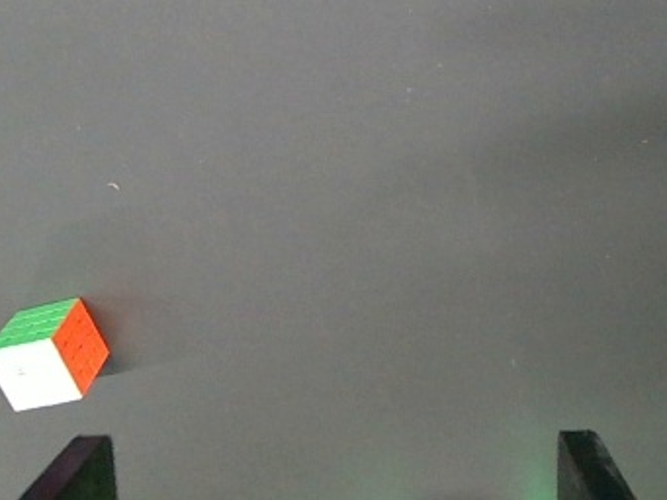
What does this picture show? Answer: A puzzle cube with green, orange and white sides showing sits on a plain dark grey surface, with two dark gripper fingertips at the bottom edge.
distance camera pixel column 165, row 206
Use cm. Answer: Roughly 60.3 cm
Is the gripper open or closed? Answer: It is open.
